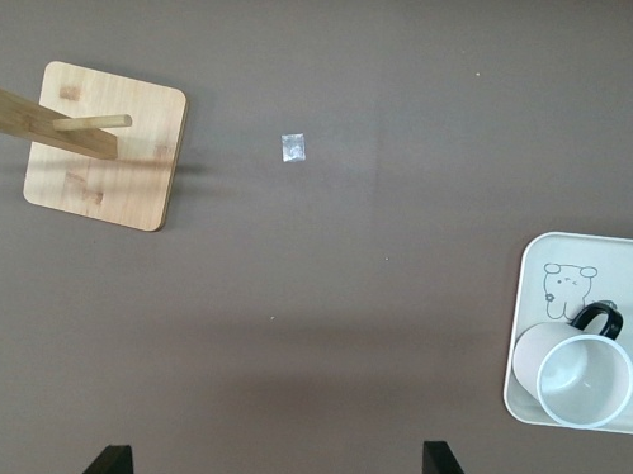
Could the gripper sweep through the whole left half of the photo and hit the black loop handle? No
The black loop handle would end up on which side, left or right, if the picture were turned through 180°? Left
